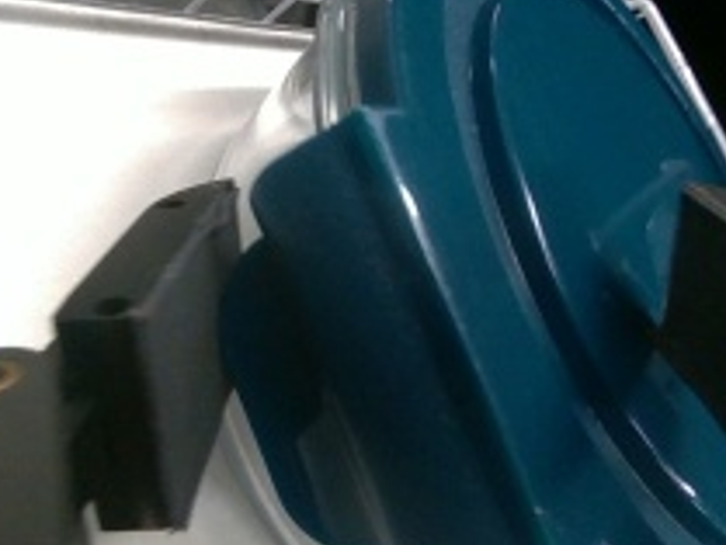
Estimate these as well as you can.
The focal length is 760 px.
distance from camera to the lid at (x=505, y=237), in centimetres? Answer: 9.5 cm
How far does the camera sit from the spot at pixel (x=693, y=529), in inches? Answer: 4.1 in
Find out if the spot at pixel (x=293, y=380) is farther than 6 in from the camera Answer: no
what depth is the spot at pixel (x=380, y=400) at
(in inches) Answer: 3.3 in
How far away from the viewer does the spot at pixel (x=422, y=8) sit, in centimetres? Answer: 10.0 cm
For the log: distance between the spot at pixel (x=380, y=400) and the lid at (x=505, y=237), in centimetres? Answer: 2.7 cm
